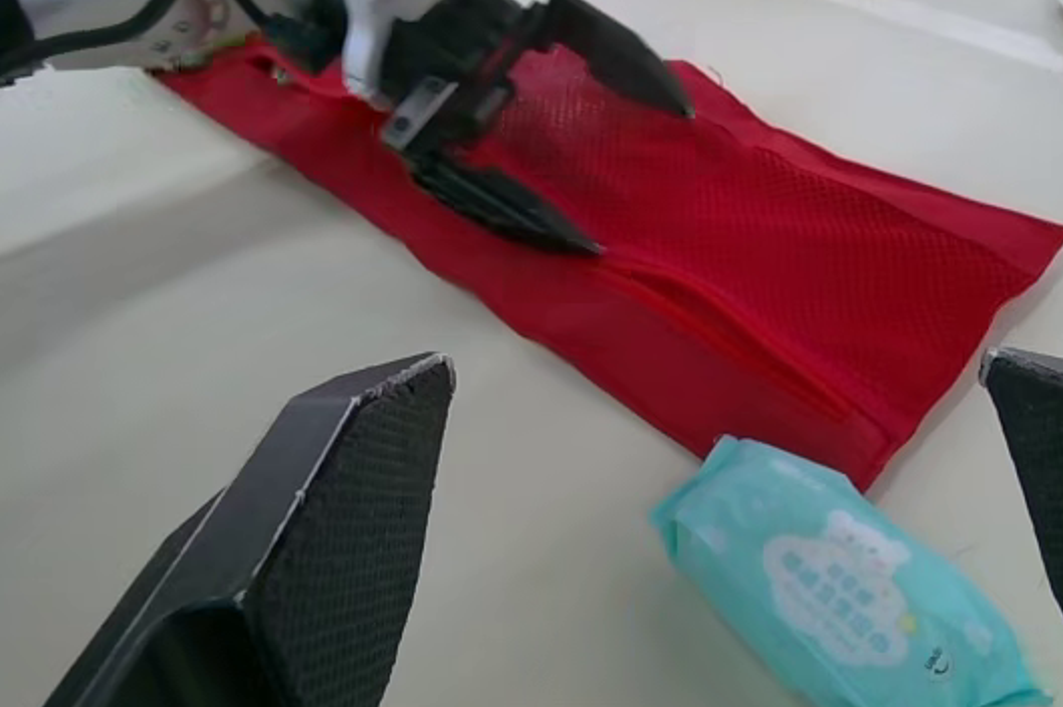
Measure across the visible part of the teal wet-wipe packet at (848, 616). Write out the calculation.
Real size: about 4.7 cm
Opposite edges: (790, 688), (911, 541)
Size in pixels = sqrt((911 - 790)^2 + (688 - 541)^2) = 190 px
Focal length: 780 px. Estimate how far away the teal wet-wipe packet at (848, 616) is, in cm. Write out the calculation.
Distance = focal length * real size / size in pixels = 780 * 4.7 / 190 = 19.3 cm
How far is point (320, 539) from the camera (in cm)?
6.5
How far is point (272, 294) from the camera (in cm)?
30.2
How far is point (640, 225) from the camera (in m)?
0.318
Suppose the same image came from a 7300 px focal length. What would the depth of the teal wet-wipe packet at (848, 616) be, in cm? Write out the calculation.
Distance = focal length * real size / size in pixels = 7300 * 4.7 / 190 = 180.6 cm
